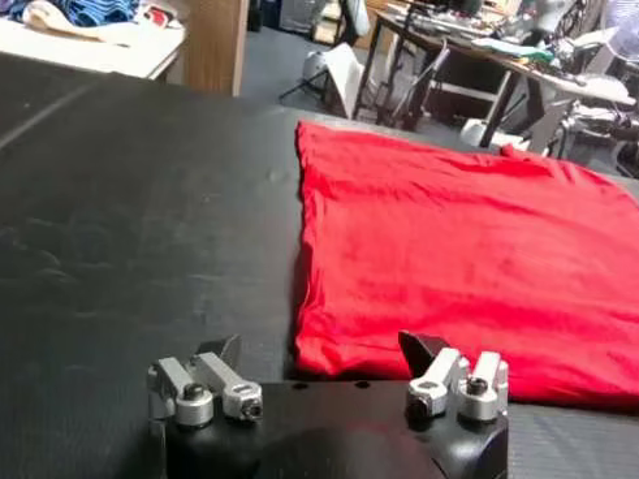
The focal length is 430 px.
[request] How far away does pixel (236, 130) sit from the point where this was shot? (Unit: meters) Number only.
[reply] 0.51
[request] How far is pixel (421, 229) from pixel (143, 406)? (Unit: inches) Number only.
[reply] 11
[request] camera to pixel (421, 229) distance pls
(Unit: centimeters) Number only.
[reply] 40
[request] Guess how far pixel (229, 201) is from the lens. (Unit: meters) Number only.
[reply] 0.37
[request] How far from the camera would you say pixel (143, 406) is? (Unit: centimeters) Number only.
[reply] 20
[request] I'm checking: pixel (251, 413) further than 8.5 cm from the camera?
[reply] yep
